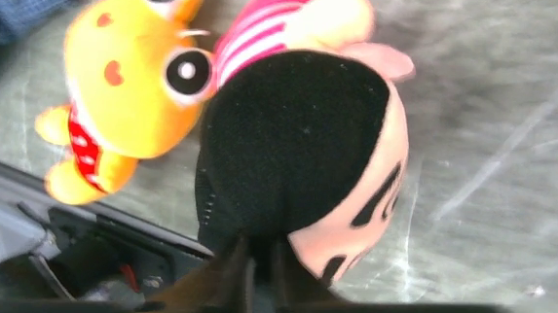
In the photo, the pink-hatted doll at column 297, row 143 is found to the right of the gripper.
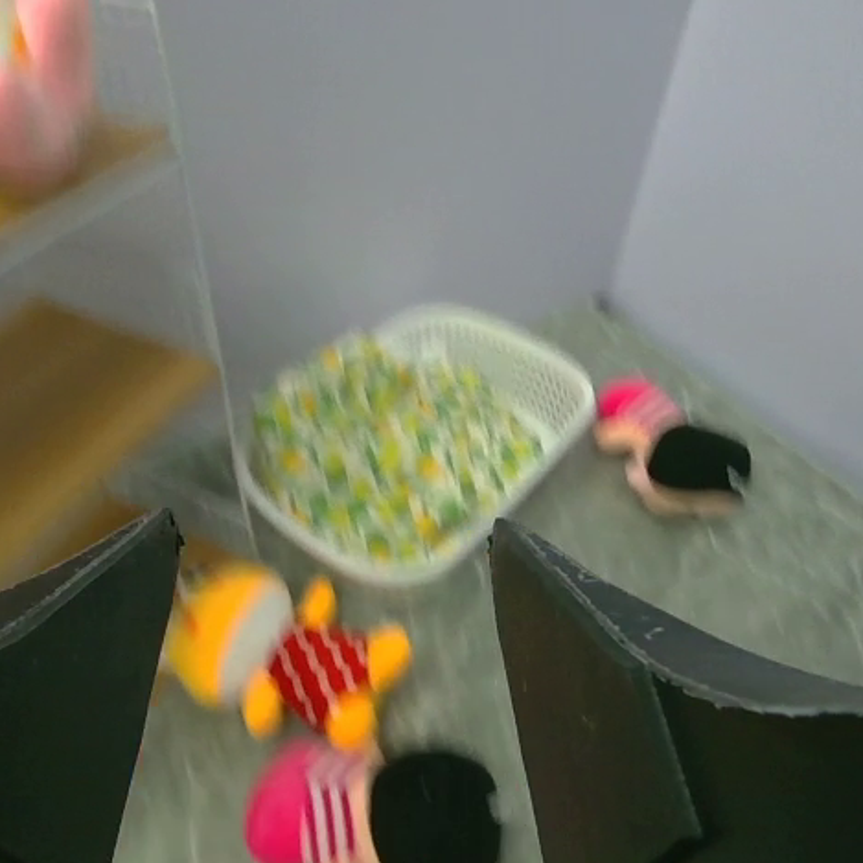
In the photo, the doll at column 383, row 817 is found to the right of the gripper.
